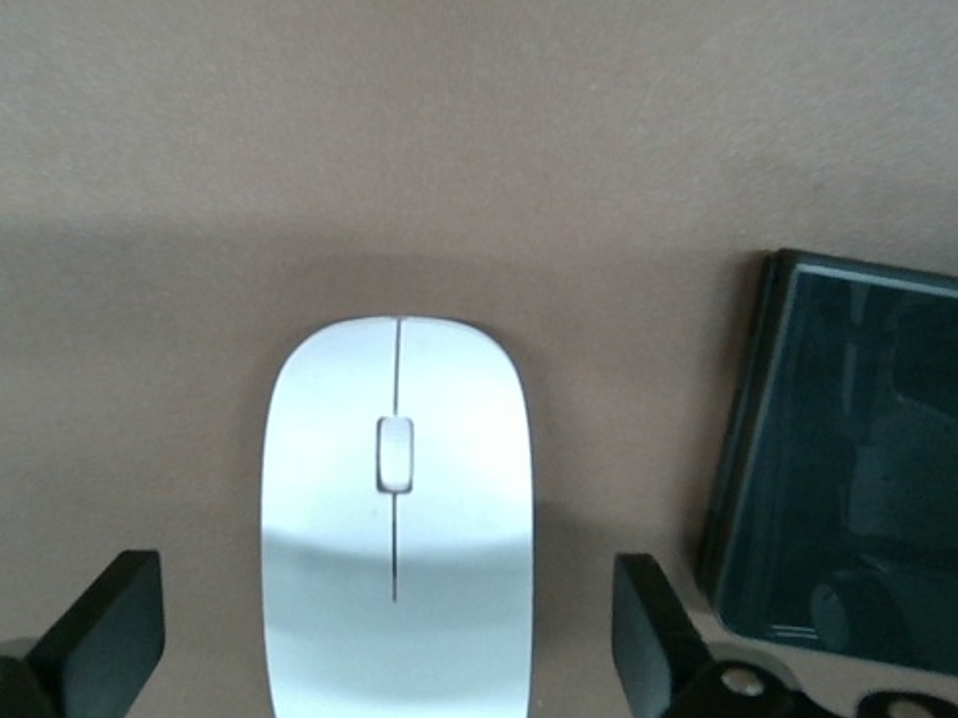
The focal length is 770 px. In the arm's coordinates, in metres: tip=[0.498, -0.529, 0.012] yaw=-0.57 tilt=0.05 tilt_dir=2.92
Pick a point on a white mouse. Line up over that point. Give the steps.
White mouse: at (397, 542)
Going straight down, the gripper lands at: (388, 602)
Offset right in the picture ≈ 0.002 m
Offset up in the picture ≈ 0.015 m
Picture right, in the arm's axes = (cos(yaw), sin(yaw)) = (cos(-0.57), sin(-0.57)) = (0.842, -0.540)
Picture up, in the arm's axes = (-sin(yaw), cos(yaw)) = (0.540, 0.842)
Move = offset right × picture right + offset up × picture up = 0.002 × (0.842, -0.540) + 0.015 × (0.540, 0.842) = (0.010, 0.012) m
Goal = tip + move = (0.498, -0.529) + (0.010, 0.012) = (0.508, -0.517) m
Distance to move = √(0.010² + 0.012²) = 0.016 m
Lined up already (within 0.02 m)? 0.016 < 0.02, so yes
